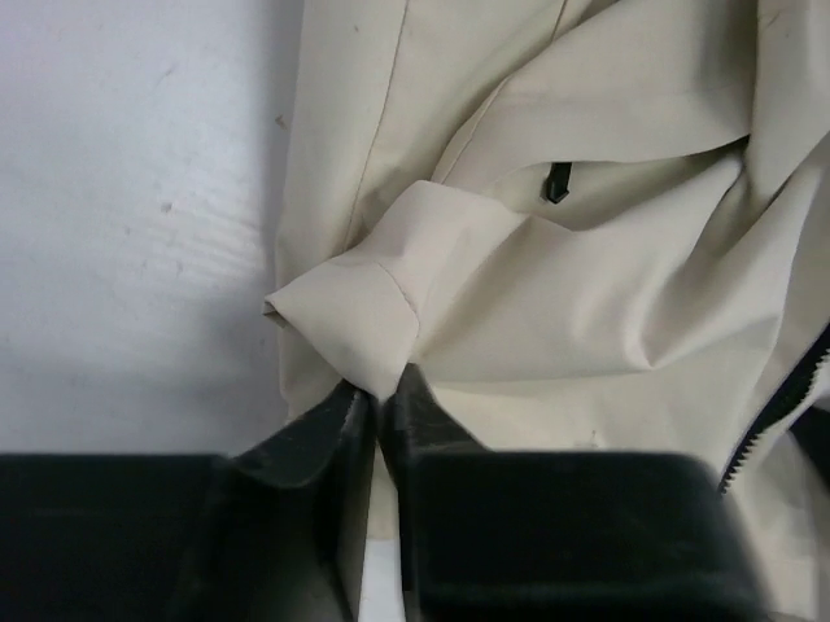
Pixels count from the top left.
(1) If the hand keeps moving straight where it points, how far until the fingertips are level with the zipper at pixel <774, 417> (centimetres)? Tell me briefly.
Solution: 3.1 cm more.
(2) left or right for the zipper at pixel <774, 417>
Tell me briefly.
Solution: Right!
